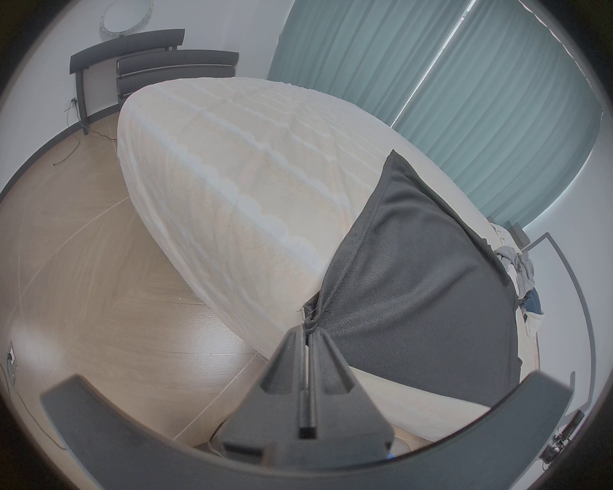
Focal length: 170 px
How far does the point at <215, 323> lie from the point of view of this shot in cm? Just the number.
41.6
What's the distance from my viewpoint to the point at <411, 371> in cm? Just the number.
12.3
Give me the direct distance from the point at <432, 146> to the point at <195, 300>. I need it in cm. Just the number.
194.0
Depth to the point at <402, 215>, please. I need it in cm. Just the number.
20.9
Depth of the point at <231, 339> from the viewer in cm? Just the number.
41.2
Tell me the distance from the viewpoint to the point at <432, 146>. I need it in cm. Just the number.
112.7
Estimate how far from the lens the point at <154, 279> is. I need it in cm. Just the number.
39.7
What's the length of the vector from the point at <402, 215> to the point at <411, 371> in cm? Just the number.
19.1
